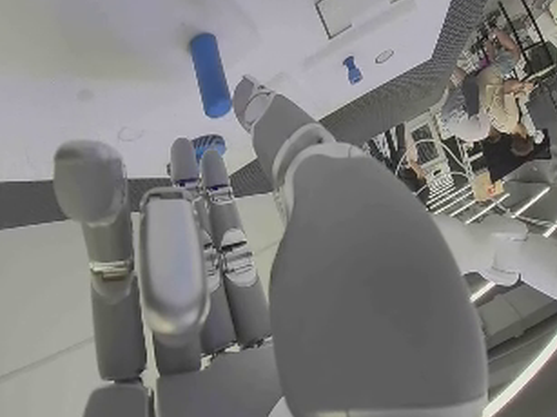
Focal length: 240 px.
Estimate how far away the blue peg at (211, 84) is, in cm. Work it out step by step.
Physical span ≈ 4.5 cm
Endpoints: (199, 33), (220, 116)
Span in pixels = √((220 - 199)² + (116 - 33)²) = 86 px
Depth = focal length × physical span / span in pixels = 240 × 4.5 / 86 = 12.6 cm
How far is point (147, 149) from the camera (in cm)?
22.6
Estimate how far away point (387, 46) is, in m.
0.22
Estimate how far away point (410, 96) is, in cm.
44.2
